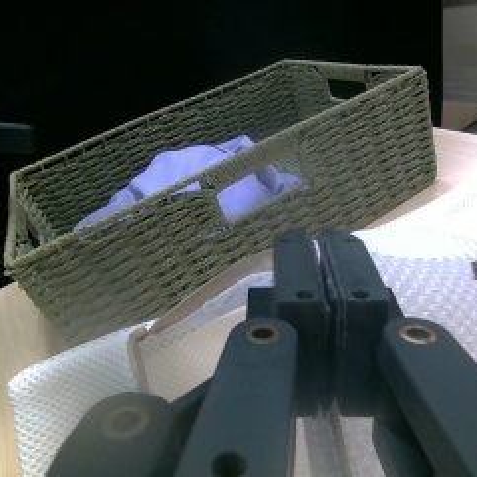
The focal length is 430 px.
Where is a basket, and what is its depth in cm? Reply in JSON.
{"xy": [104, 275], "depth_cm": 31.6}
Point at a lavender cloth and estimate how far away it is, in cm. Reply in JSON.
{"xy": [175, 163], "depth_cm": 43.2}
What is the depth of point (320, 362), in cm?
8.0
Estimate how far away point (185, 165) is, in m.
0.429
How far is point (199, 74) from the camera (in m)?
1.026
